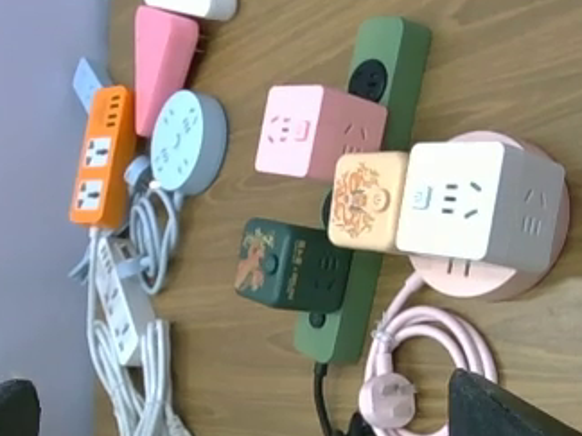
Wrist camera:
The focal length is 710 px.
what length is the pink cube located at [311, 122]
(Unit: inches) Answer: 3.1 inches.
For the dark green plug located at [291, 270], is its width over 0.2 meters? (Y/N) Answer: N.
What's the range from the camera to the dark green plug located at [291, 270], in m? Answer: 0.462 meters.
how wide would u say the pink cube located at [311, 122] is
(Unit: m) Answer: 0.056 meters.
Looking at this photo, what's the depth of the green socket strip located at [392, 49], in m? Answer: 0.477 meters.
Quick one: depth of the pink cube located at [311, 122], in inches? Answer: 17.6 inches.
